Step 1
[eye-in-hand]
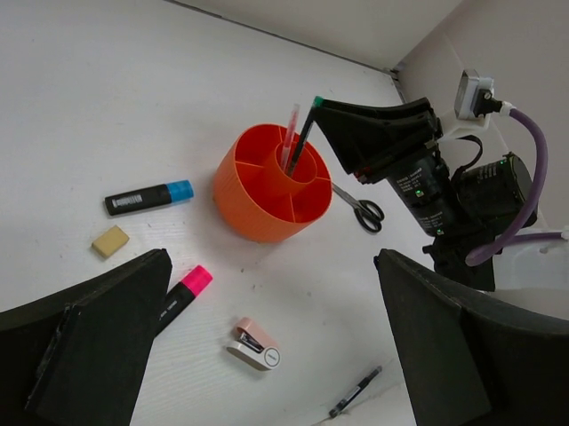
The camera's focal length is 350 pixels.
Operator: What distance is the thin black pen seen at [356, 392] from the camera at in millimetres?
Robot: Depth: 472 mm.
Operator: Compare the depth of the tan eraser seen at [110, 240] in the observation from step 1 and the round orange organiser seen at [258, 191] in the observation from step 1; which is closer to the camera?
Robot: That would be the tan eraser.
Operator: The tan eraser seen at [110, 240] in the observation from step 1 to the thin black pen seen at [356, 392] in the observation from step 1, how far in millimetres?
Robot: The distance is about 370 mm.
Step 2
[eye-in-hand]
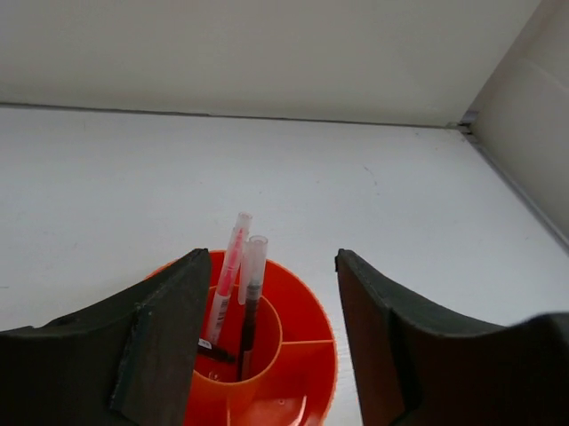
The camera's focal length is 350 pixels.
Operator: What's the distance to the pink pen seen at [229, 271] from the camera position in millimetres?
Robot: It's roughly 208 mm from the lens.
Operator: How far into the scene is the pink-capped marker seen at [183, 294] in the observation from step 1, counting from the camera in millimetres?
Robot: Maybe 394 mm.
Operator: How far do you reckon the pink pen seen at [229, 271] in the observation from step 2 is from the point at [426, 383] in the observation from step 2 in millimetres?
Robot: My estimate is 160 mm.
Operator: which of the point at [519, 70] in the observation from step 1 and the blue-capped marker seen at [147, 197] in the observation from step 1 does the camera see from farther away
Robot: That would be the point at [519, 70] in the observation from step 1.
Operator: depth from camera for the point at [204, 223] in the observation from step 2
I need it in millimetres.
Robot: Close to 398 mm.
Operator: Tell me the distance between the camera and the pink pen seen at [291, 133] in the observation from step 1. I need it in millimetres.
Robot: About 423 mm from the camera.
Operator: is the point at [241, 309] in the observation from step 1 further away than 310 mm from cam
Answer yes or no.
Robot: yes
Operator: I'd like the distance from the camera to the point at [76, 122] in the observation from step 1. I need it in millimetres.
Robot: Maybe 426 mm.
